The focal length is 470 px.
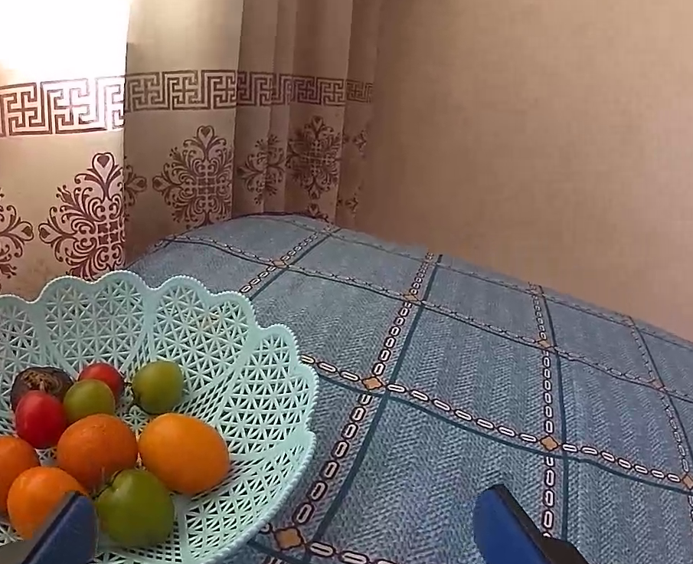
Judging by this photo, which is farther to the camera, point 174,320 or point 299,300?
point 299,300

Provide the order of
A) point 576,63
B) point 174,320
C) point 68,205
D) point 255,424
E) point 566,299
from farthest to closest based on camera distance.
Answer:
1. point 576,63
2. point 566,299
3. point 68,205
4. point 174,320
5. point 255,424

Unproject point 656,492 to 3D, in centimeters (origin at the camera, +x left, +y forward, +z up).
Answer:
(-21.7, 24.6, -12.8)

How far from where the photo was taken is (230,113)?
1.771 feet

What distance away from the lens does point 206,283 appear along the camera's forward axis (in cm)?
38.1

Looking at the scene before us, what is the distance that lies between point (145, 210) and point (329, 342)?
0.36m

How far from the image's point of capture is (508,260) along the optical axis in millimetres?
1124

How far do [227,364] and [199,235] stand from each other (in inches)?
9.60

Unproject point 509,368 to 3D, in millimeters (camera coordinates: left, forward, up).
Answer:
(-127, 344, -63)

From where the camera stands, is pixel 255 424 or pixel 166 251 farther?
pixel 166 251

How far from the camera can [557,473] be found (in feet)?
0.83

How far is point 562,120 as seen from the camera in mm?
969

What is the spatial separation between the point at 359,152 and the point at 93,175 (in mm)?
815

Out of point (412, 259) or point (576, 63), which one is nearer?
point (412, 259)

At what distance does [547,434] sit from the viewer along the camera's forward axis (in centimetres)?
28.5

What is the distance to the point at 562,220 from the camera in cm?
104.6

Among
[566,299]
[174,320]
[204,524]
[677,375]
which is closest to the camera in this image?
[204,524]

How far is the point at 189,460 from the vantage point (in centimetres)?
18.9

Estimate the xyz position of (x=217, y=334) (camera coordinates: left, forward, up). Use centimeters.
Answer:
(7.5, 26.6, -3.0)

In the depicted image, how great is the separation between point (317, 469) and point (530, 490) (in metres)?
0.13

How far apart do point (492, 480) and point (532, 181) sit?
0.94 meters

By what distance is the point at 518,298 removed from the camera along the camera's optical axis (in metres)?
0.48

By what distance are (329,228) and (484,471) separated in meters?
0.38
